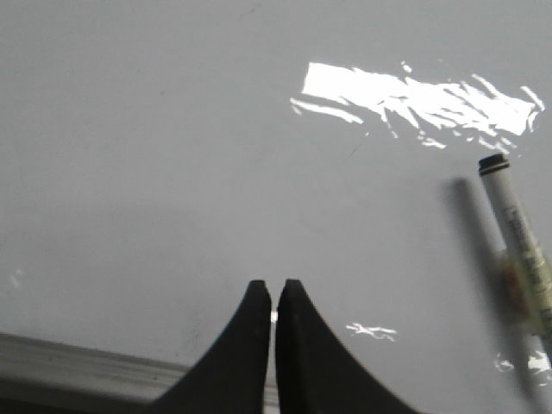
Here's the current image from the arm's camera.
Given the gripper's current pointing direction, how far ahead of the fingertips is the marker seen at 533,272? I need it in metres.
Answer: ~0.097 m
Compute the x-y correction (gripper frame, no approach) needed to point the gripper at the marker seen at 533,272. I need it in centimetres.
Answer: right by 13.7 cm / down by 4.8 cm
